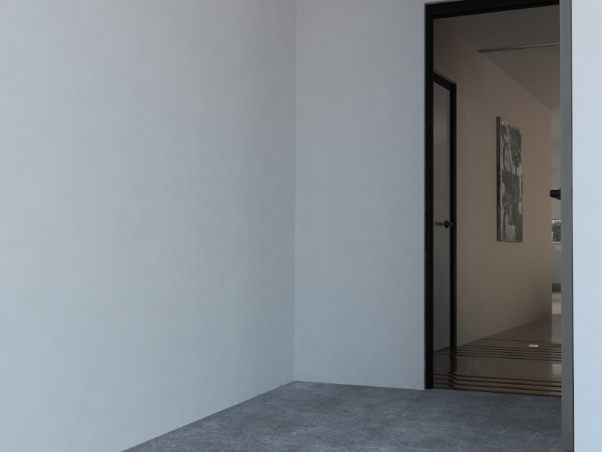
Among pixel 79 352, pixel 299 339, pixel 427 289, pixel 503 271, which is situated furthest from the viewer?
pixel 503 271

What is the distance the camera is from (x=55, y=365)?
2203mm

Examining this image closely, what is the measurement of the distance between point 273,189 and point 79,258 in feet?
4.65

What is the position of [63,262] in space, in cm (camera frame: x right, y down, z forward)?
(-77, 12, 224)

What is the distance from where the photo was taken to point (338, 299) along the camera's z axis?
3651mm

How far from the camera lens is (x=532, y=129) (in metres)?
6.97

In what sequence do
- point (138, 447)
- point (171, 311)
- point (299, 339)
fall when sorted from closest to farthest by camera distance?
point (138, 447) < point (171, 311) < point (299, 339)

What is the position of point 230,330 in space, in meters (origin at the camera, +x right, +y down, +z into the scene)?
(-0.33, 0.50, 3.14)

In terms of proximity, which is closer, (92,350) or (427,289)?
(92,350)

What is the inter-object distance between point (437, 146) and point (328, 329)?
1912 mm

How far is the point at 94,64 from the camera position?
2381mm

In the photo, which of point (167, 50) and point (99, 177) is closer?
point (99, 177)

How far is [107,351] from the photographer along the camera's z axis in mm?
2413

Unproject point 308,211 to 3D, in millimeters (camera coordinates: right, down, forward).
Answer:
(48, -84, 3753)

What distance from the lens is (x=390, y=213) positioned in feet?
11.6

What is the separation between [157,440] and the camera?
2596mm

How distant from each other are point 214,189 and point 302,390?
3.90ft

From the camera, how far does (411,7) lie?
354cm

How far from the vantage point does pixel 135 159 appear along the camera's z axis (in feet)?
8.41

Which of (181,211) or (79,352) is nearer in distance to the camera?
(79,352)

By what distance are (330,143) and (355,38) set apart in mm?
601

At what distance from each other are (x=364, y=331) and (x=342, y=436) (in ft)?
3.47

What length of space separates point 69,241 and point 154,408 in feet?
2.58
